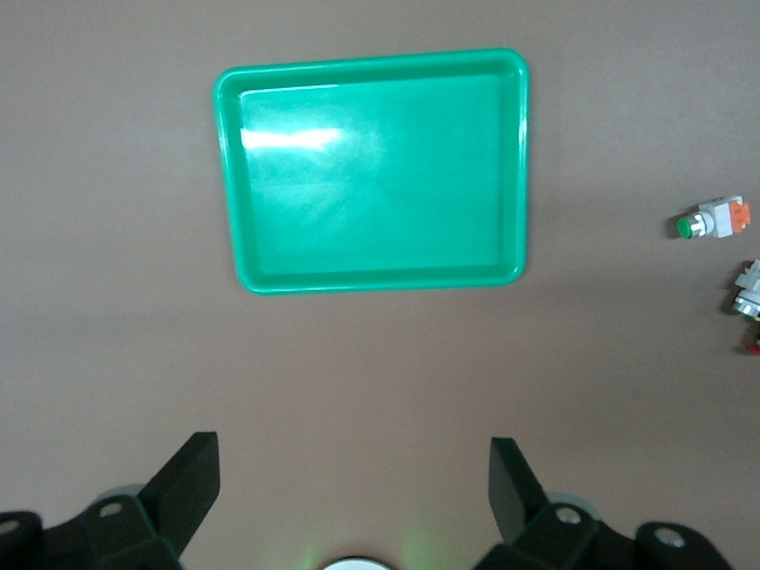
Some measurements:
**In gripper-forward terms, how far away is the green tray at [374, 172] from the tips in mm?**
381 mm

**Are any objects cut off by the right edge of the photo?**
Yes, some small parts on the right are only partly in view.

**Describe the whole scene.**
A shiny, empty green rectangular tray lies on a plain grayish-brown surface. A few small parts sit along the right side, including a white and orange one with a green end. Two black gripper fingers reach in from the bottom of the view, with part of a round white object between them.

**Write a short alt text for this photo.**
A robot gripper's view of an empty green tray on a plain surface, with a few small parts at the right.

